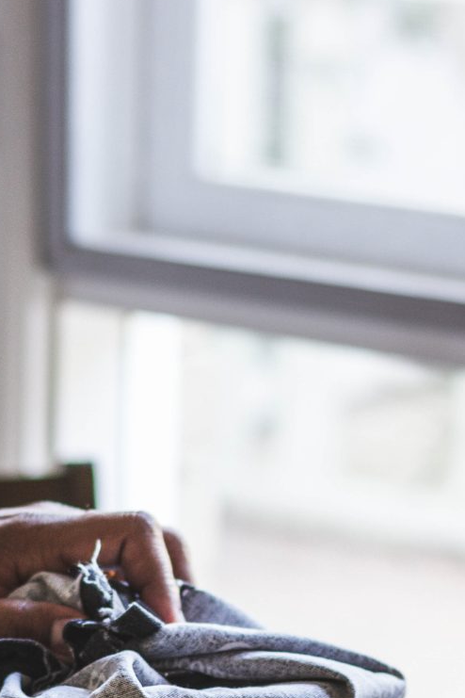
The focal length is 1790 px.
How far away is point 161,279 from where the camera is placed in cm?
233

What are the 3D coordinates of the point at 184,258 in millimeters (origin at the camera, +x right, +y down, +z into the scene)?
(-61, -116, 2307)

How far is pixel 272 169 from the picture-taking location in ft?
8.02

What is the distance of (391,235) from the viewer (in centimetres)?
226

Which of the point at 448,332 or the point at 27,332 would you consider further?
the point at 27,332

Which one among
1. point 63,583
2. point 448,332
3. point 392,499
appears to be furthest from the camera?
point 392,499

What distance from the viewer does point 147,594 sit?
0.86 metres

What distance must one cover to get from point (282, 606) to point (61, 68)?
1.80 meters

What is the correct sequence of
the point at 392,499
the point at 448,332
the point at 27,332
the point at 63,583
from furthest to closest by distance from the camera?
the point at 392,499, the point at 27,332, the point at 448,332, the point at 63,583

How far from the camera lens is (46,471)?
252 centimetres

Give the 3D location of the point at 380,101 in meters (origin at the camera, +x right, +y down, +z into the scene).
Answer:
(0.19, -0.32, 2.40)

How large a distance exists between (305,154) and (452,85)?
0.22 meters

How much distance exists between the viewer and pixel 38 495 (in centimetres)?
164

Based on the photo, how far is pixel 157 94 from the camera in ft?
8.07

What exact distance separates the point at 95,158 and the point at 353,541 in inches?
69.5

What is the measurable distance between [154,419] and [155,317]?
176 millimetres

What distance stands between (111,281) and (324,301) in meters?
0.34

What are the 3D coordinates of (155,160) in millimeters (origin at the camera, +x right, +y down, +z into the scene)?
(-106, -257, 2468)

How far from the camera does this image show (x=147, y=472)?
2.62 meters

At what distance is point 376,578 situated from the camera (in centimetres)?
401

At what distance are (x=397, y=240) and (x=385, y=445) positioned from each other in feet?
4.59

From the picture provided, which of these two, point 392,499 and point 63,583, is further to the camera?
point 392,499

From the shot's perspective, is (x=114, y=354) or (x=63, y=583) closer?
(x=63, y=583)
